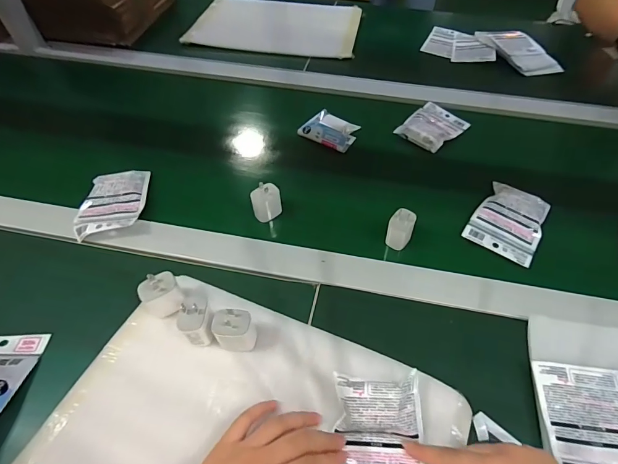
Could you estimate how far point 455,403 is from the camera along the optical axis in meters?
0.401

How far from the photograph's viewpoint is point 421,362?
1.473 feet

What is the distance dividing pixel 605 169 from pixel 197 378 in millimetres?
1046

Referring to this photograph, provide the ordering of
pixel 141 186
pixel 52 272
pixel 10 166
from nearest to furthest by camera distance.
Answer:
pixel 52 272, pixel 141 186, pixel 10 166

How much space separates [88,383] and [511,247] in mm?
554

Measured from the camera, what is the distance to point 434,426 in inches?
15.58

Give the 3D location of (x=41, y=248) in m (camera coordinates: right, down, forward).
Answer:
(-0.368, 0.020, 0.553)

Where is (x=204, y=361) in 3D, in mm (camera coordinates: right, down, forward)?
(-114, 141, 439)

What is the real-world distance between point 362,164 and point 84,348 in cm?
62.2

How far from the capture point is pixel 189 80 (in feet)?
3.379

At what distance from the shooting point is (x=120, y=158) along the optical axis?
39.51 inches

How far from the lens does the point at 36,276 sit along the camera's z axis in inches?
21.55

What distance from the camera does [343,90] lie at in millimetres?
852

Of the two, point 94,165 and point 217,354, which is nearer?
point 217,354

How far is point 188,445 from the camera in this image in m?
0.398

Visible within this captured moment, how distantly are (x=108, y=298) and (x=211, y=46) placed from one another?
0.614 metres

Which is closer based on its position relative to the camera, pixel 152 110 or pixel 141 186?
pixel 141 186

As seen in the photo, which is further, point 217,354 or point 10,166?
point 10,166

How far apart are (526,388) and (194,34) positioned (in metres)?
0.943

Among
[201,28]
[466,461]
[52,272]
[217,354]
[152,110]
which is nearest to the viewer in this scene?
[466,461]

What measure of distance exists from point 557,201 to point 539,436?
0.764 m

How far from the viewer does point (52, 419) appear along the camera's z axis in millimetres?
423

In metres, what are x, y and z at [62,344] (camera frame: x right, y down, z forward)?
(-0.332, 0.149, 0.551)
